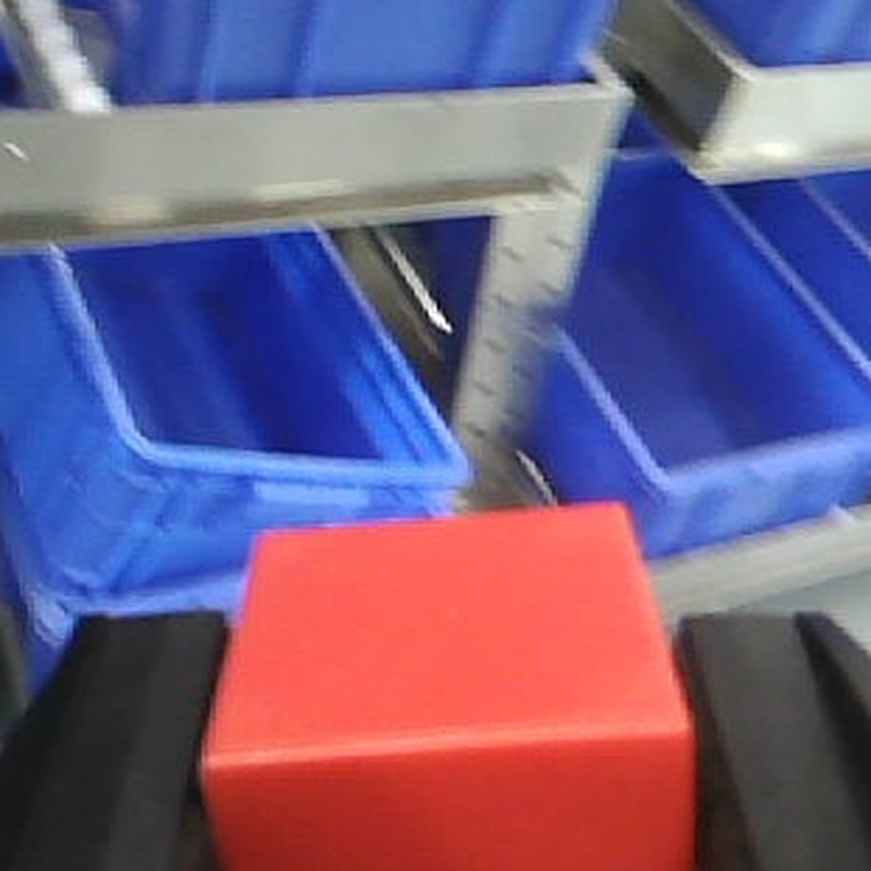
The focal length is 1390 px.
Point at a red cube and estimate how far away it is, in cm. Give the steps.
Pixel: (449, 760)
Edge pixels: (205, 779), (693, 779)
Span in the image = 693 - 205 = 488 px
Real span ≈ 3.2 cm
Distance from the camera = focal length · real span / span in the image = 1390 · 3.2 / 488 = 9.1 cm
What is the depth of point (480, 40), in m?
0.917
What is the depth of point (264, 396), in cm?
137.7
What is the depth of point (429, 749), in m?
0.090
